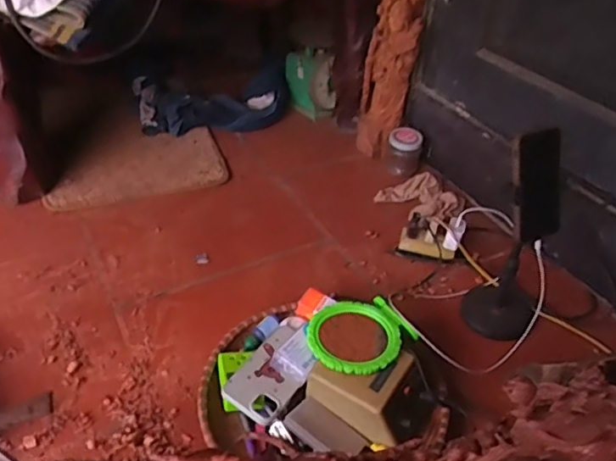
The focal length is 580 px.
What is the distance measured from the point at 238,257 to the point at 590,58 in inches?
25.68

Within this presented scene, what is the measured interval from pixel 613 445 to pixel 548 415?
61mm

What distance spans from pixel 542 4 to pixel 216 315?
728 millimetres

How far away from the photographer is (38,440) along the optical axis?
0.749m

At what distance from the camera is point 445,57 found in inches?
45.23

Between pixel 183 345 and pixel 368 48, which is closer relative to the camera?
pixel 183 345

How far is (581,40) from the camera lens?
902 mm

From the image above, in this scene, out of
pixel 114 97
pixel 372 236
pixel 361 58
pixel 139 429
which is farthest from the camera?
pixel 114 97

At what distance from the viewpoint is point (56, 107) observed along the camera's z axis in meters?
1.616

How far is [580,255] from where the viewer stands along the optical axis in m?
0.968

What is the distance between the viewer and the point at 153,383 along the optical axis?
2.717 ft

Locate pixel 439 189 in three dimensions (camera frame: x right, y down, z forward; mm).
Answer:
(267, -83, 1177)

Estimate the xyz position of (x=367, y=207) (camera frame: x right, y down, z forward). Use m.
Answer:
(0.119, -0.046, 1.157)

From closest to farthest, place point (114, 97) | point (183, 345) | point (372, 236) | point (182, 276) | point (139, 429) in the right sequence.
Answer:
1. point (139, 429)
2. point (183, 345)
3. point (182, 276)
4. point (372, 236)
5. point (114, 97)

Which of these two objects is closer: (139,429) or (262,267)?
(139,429)

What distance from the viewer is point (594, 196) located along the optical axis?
37.17 inches

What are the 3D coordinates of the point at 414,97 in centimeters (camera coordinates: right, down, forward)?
(22.6, -28.2, 123.2)

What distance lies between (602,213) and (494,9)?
40.6 centimetres

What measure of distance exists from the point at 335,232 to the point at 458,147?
0.330 meters

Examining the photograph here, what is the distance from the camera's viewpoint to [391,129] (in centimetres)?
124.2

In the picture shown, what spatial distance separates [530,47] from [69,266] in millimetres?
884

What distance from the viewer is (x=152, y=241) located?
105.3 centimetres

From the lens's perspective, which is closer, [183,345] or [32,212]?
[183,345]
